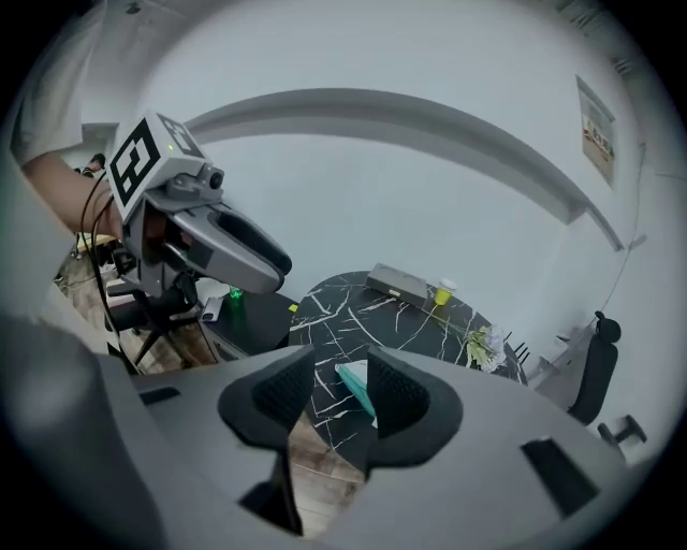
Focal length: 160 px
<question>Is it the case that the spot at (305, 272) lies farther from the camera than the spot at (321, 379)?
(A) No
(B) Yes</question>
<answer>(B) Yes</answer>
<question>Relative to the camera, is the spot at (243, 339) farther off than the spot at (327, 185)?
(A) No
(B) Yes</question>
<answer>(A) No</answer>
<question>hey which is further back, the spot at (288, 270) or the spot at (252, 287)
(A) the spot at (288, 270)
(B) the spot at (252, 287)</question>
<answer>(A) the spot at (288, 270)</answer>
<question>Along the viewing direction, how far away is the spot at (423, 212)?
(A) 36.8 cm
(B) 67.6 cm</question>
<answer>(B) 67.6 cm</answer>
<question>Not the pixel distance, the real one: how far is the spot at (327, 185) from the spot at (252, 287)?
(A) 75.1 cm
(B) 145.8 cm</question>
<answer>(A) 75.1 cm</answer>
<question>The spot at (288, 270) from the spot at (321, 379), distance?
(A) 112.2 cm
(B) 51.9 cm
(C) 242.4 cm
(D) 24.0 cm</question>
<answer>(D) 24.0 cm</answer>
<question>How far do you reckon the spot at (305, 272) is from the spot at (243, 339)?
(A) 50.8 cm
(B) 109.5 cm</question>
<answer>(A) 50.8 cm</answer>
